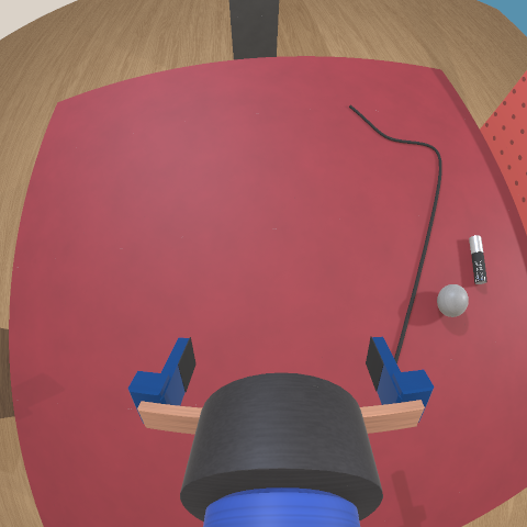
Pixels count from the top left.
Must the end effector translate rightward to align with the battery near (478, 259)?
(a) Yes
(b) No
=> (a) Yes
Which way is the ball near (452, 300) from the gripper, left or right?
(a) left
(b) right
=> (b) right
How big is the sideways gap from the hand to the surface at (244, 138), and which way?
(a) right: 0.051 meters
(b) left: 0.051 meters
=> (b) left: 0.051 meters
